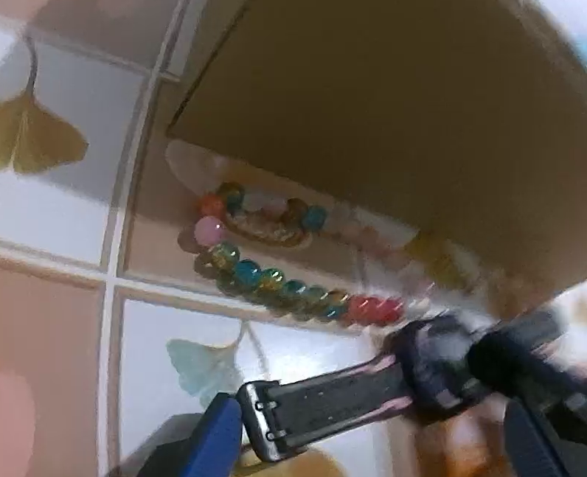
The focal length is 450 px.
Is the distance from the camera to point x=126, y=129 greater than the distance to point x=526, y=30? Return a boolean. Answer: true
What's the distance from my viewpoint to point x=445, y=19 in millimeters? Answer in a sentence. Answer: That's 126 millimeters.
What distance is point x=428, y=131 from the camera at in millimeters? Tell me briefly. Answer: Roughly 169 millimeters.
